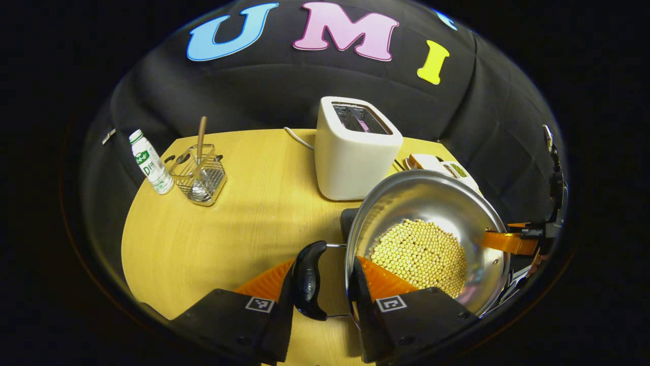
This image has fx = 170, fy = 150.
[INFO] closest to lens, the black side handle at (309, 279) or the spot at (402, 176): The black side handle at (309, 279)
[INFO] far object the spot at (447, 136) vs the spot at (311, 174): The spot at (447, 136)
[INFO] the spot at (392, 245) depth (from camera): 18.8 cm
[INFO] the spot at (213, 262) camera distance: 20.4 cm
[INFO] the spot at (429, 238) distance to camera: 19.9 cm
